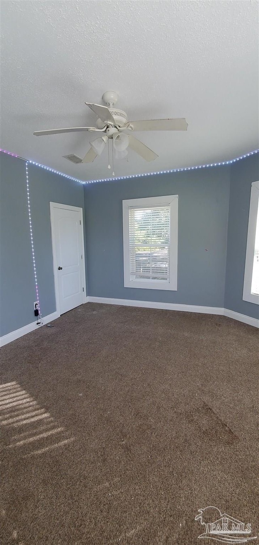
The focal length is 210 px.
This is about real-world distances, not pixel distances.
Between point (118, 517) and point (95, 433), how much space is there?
513 millimetres

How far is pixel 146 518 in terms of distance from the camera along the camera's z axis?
3.53 feet

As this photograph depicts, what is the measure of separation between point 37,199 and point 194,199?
2.63 m

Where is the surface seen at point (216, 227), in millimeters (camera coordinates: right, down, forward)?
(1501, -780, 3643)

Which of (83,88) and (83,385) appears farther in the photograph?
(83,385)

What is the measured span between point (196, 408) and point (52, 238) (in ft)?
10.4

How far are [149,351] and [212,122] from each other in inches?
105

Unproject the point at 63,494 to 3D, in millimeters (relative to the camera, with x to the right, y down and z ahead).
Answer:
(-372, 1252, 1185)

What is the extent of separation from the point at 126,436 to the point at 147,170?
3681 mm

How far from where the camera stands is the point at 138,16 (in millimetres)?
1142

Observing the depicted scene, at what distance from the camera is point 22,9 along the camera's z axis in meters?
1.11

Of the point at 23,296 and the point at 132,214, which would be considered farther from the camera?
the point at 132,214

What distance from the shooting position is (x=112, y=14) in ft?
3.70

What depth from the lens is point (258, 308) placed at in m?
3.20

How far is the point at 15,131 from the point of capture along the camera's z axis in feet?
7.36

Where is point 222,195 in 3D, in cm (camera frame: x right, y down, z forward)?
(157, -129, 354)

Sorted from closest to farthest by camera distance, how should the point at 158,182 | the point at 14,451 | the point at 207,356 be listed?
the point at 14,451
the point at 207,356
the point at 158,182

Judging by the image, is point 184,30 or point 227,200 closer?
point 184,30

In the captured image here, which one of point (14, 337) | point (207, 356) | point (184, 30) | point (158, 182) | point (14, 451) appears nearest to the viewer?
point (184, 30)

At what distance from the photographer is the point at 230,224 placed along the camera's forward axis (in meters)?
3.51

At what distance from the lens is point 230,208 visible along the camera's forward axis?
3490 millimetres

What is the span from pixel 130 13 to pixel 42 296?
10.9ft

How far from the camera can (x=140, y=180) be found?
3979 mm
